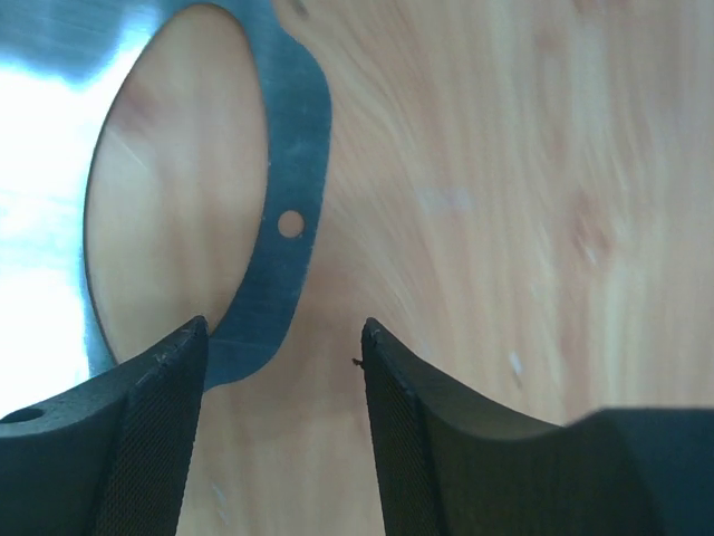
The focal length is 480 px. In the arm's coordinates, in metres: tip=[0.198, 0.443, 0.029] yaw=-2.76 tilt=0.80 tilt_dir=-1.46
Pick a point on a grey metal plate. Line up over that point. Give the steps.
Grey metal plate: pixel (16, 80)
Spot straight below the gripper: (276, 321)
Gap right in the picture ≈ -0.073 m
Gap up in the picture ≈ 0.071 m
Picture right, in the arm's axes = (cos(yaw), sin(yaw)) = (cos(-2.76), sin(-2.76)) = (-0.928, -0.372)
Picture up, in the arm's axes = (-sin(yaw), cos(yaw)) = (0.372, -0.928)
Move = gap right · picture right + gap up · picture up = -0.073 · (-0.928, -0.372) + 0.071 · (0.372, -0.928) = (0.094, -0.039) m
New position = tip + move = (0.198, 0.443) + (0.094, -0.039) = (0.292, 0.404) m
Distance to move = √(0.094² + (-0.039)²) = 0.102 m
Already lined up (within 0.02 m)? 0.102 ≥ 0.02, so no
